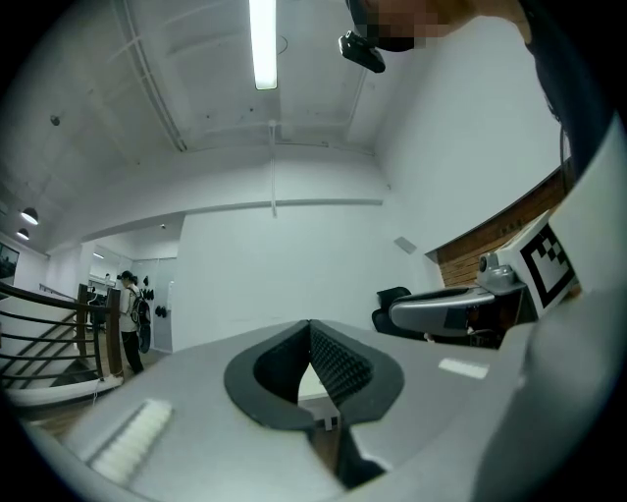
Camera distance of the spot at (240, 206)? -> about 1.40 m
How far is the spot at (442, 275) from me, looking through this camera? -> about 1.24 m
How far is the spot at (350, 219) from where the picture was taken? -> about 1.51 m
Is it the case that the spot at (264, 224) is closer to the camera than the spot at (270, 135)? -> yep
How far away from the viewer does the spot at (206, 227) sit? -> about 1.29 m
